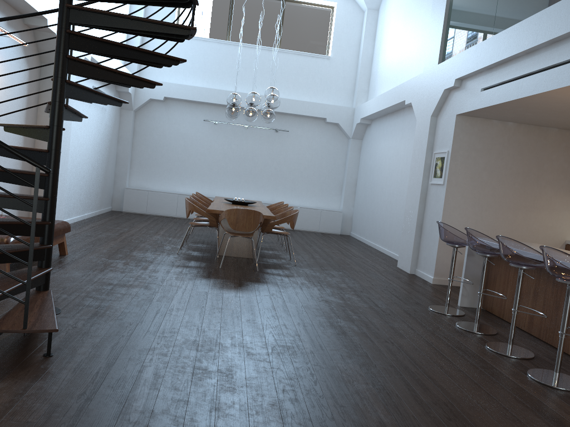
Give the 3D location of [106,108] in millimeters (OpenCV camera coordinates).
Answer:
(-3948, -2315, 10889)

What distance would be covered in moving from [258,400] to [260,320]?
5.23ft

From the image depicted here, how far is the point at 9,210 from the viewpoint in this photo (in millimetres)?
6588

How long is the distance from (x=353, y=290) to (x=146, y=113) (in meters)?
8.58

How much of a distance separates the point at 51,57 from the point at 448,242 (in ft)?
19.5

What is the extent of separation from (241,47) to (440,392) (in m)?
11.2

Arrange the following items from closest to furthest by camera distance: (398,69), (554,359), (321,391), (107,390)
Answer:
(107,390)
(321,391)
(554,359)
(398,69)

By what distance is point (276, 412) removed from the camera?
107 inches

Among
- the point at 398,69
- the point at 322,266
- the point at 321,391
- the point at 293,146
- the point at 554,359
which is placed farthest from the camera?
the point at 293,146

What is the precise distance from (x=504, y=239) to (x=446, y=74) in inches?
154

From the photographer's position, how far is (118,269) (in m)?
5.84

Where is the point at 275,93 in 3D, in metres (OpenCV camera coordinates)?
(-0.15, -1.92, 7.89)

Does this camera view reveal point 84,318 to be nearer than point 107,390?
No

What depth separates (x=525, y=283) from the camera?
521 cm

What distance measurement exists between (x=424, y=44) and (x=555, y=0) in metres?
4.35

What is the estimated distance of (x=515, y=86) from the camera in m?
5.70

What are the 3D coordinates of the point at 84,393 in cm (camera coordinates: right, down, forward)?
(-109, 98, 269)

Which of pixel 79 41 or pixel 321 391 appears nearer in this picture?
pixel 321 391

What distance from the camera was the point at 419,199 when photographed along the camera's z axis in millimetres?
7917

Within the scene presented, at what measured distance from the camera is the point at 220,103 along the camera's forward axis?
1253cm

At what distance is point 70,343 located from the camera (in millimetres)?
3375

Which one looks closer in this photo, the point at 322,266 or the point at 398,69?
the point at 322,266

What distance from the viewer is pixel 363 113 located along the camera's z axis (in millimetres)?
11976
